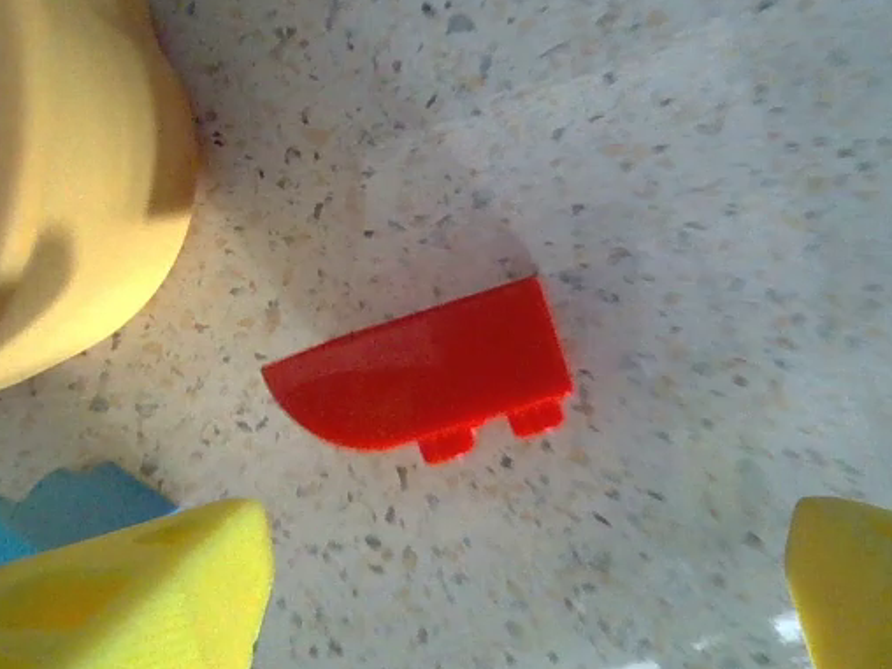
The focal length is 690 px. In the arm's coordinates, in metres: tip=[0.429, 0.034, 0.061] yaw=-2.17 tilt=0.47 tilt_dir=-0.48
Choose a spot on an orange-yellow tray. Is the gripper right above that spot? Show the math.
Orange-yellow tray: pixel (58, 199)
Where the gripper would land: (540, 450)
Error right in the image ≈ -0.059 m
Error up in the image ≈ 0.046 m
Image right, in the arm's axes = (cos(yaw), sin(yaw)) = (cos(-2.17), sin(-2.17)) = (-0.564, -0.826)
Image up, in the arm's axes = (-sin(yaw), cos(yaw)) = (0.826, -0.564)
Move = error right × image right + error up × image up = -0.059 × (-0.564, -0.826) + 0.046 × (0.826, -0.564) = (0.071, 0.023) m
Target = tip + move = (0.429, 0.034) + (0.071, 0.023) = (0.500, 0.057) m
Length of the move = √(0.071² + 0.023²) = 0.075 m
Lined up (within 0.02 m)? 0.075 ≥ 0.02, so no
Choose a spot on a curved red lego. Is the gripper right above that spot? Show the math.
Curved red lego: pixel (418, 371)
Where the gripper would land: (540, 450)
Error right in the image ≈ -0.018 m
Error up in the image ≈ 0.021 m
Image right, in the arm's axes = (cos(yaw), sin(yaw)) = (cos(-2.17), sin(-2.17)) = (-0.564, -0.826)
Image up, in the arm's axes = (-sin(yaw), cos(yaw)) = (0.826, -0.564)
Move = error right × image right + error up × image up = -0.018 × (-0.564, -0.826) + 0.021 × (0.826, -0.564) = (0.027, 0.003) m
Target = tip + move = (0.429, 0.034) + (0.027, 0.003) = (0.456, 0.037) m
Length of the move = √(0.027² + 0.003²) = 0.027 m
Lined up (within 0.02 m)? 0.027 ≥ 0.02, so no
